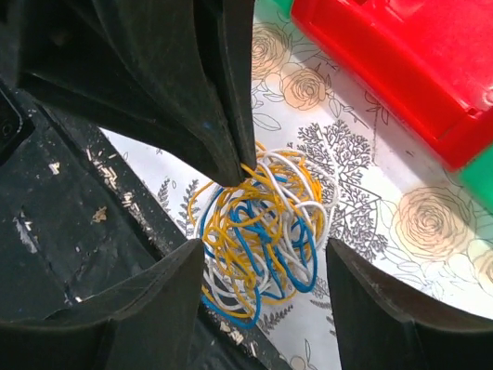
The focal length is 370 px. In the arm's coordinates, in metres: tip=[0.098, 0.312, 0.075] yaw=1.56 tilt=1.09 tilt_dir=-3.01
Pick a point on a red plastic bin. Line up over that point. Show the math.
Red plastic bin: at (460, 52)
Spot straight below the gripper: (278, 251)
Error right in the image ~ 0.096 m
Error up in the image ~ 0.108 m
Image right, in the arm's axes = (cos(yaw), sin(yaw)) = (cos(1.56), sin(1.56)) = (0.011, 1.000)
Image up, in the arm's axes = (-sin(yaw), cos(yaw)) = (-1.000, 0.011)
Move = error right * image right + error up * image up = 0.096 * (0.011, 1.000) + 0.108 * (-1.000, 0.011) = (-0.107, 0.097) m
Goal = tip + move = (0.098, 0.312) + (-0.107, 0.097) = (-0.009, 0.409) m
Distance to move = sqrt((-0.107)**2 + 0.097**2) = 0.144 m
Already lined up (within 0.02 m)? 0.144 >= 0.02, so no
